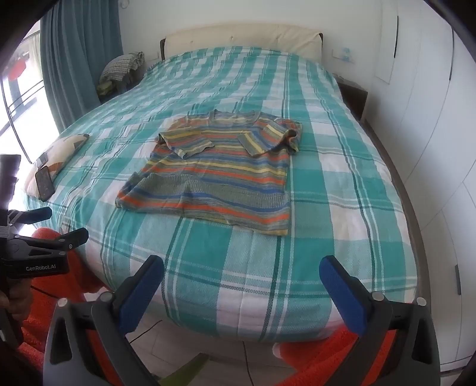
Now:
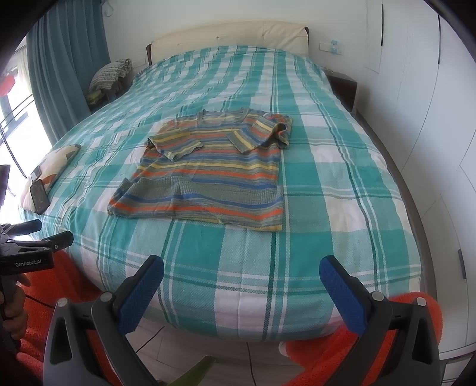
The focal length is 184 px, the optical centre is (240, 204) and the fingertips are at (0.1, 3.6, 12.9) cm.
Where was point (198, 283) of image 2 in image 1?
[202, 280]
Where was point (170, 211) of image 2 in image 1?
[179, 208]
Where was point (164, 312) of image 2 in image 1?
[166, 307]
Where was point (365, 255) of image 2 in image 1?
[364, 264]
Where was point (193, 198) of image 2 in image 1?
[203, 197]
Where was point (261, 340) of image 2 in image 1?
[258, 339]
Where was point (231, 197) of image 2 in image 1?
[239, 198]
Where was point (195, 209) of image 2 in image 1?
[204, 208]
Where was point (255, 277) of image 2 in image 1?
[259, 278]
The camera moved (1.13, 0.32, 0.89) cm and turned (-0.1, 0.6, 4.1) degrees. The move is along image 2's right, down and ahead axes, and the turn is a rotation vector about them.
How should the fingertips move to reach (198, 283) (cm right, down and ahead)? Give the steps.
In image 1: (202, 280)
Lens distortion: small
With the camera's turn undone = (202, 280) rotated by (0.1, -0.6, -4.1) degrees = (206, 282)
Disparity in x = 206 - 198 = 8 px, too small to triangulate
Depth by eye ≈ 25.6 cm
Right of the camera ≈ -6.4 cm
Down from the camera ≈ 12.1 cm
Offset = (right, down, depth) - fingertips = (-6.4, 12.1, 25.6) - (0.1, 3.6, 12.9) = (-6.5, 8.5, 12.7) cm
Between the fingers? no
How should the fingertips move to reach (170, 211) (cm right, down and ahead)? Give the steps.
In image 1: (179, 208)
Lens distortion: small
With the camera's turn undone = (179, 208) rotated by (0.1, -0.6, -4.1) degrees = (177, 212)
Disparity in x = 177 - 170 = 7 px, too small to triangulate
Depth by eye ≈ 31.2 cm
Right of the camera ≈ -12.6 cm
Down from the camera ≈ 1.3 cm
Offset = (right, down, depth) - fingertips = (-12.6, 1.3, 31.2) - (0.1, 3.6, 12.9) = (-12.7, -2.3, 18.3) cm
Between the fingers? no
